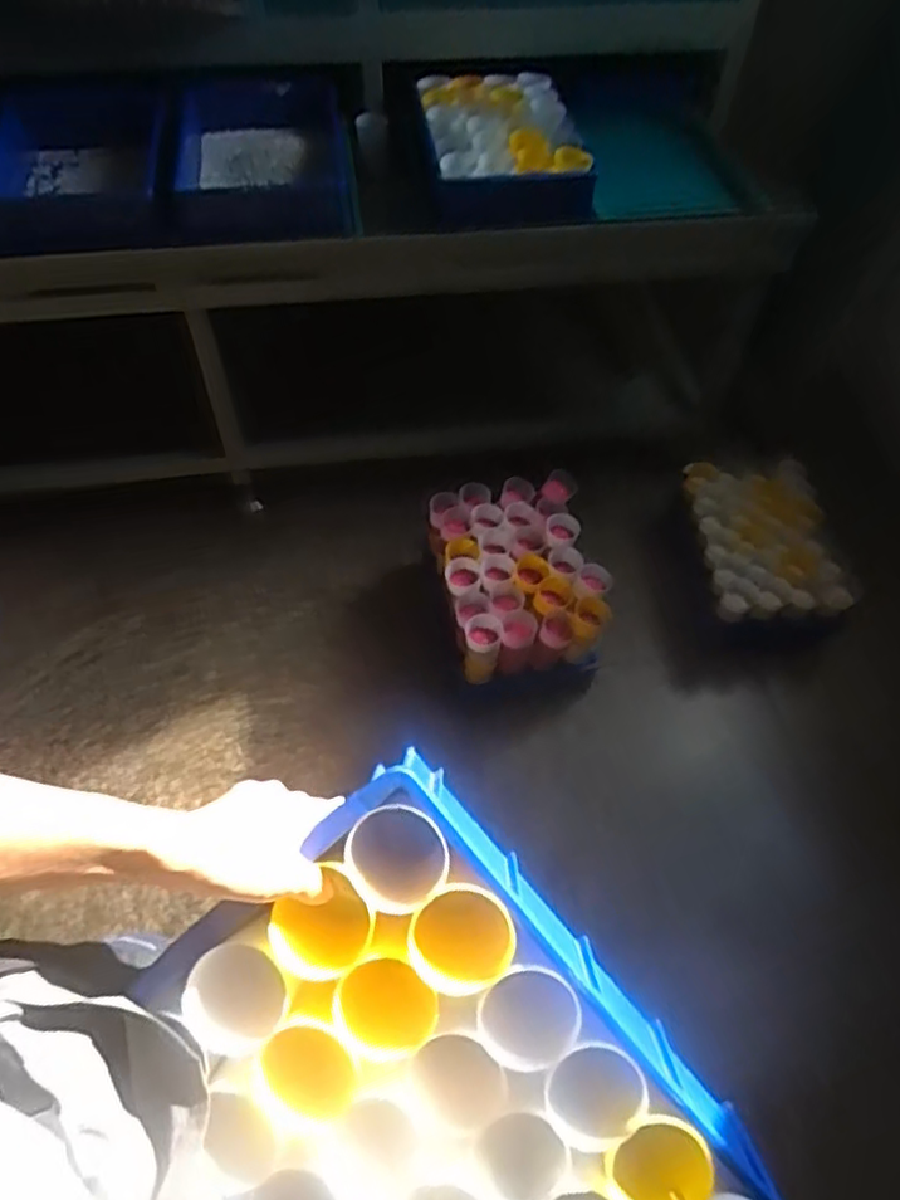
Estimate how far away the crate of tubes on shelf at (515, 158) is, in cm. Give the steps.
Edge pixels: (425, 156), (592, 156)
Physical size ≈ 29.4 cm
Size in pixels = 592 − 425 = 167 px
Focal length ≈ 780 px
Distance from the camera = focal length × physical size / size in pixels = 780 × 29.4 / 167 = 137.3 cm
